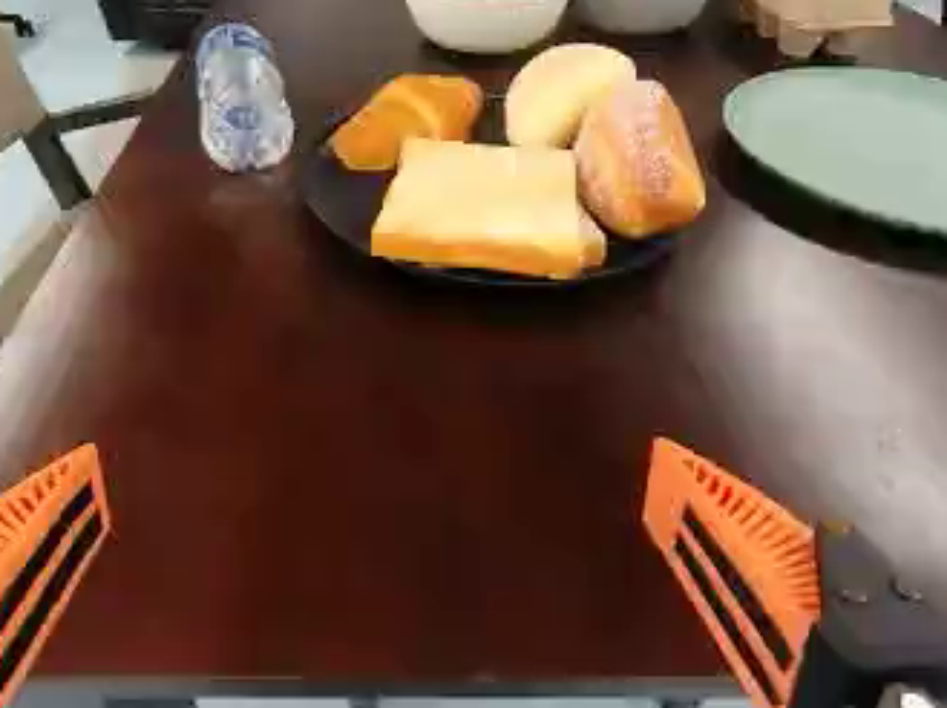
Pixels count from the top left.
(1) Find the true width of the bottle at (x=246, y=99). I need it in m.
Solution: 0.058 meters
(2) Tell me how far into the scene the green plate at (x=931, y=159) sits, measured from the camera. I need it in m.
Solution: 0.487 meters
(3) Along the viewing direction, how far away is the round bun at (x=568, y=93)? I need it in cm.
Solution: 47.0 centimeters
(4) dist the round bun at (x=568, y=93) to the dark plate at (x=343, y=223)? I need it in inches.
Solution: 7.3 inches
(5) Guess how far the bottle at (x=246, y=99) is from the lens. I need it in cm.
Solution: 47.7 centimeters
